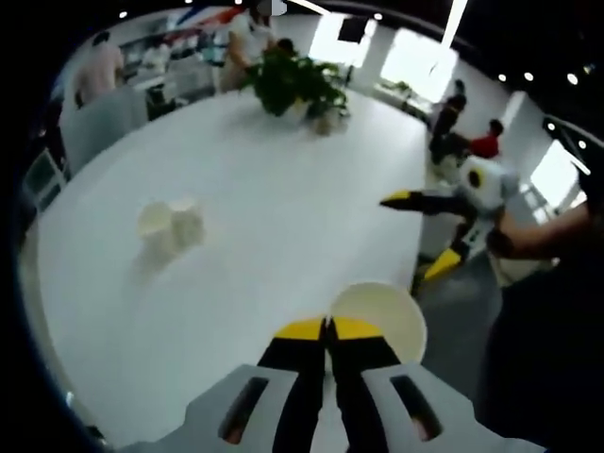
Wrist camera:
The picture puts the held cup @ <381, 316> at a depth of 13.4 cm.
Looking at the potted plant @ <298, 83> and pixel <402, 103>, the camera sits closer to the potted plant @ <298, 83>.
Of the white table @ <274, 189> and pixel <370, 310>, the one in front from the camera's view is pixel <370, 310>.
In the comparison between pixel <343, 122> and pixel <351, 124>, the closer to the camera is pixel <343, 122>.
